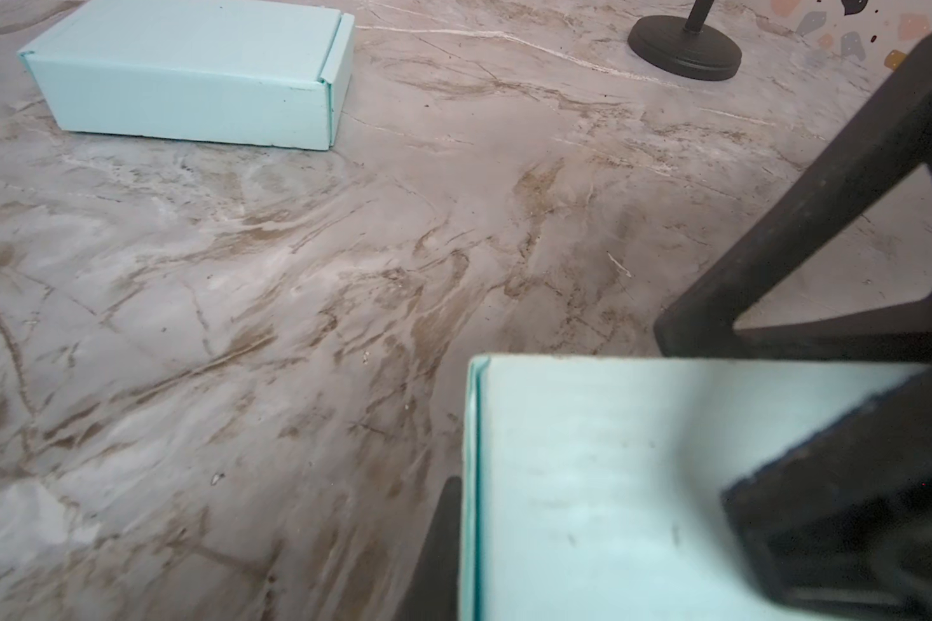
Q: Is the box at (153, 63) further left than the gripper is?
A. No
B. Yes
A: B. Yes
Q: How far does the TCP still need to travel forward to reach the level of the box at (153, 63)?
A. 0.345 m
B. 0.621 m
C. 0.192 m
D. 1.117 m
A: C. 0.192 m
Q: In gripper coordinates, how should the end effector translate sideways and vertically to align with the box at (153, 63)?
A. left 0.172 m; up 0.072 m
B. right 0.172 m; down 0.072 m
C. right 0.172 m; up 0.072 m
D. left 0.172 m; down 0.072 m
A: A. left 0.172 m; up 0.072 m
